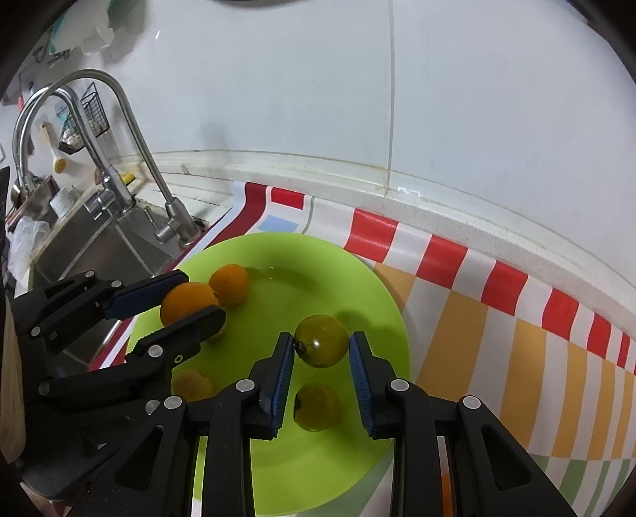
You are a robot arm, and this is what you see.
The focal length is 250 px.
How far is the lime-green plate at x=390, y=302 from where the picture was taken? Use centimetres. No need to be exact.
16cm
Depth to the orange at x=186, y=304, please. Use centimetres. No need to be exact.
13cm
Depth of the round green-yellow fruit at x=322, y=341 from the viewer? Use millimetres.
113mm
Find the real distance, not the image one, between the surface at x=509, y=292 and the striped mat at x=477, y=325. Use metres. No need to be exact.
0.05m
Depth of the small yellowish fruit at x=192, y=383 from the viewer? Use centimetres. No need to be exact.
13cm
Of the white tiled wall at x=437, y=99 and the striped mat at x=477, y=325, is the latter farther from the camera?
yes
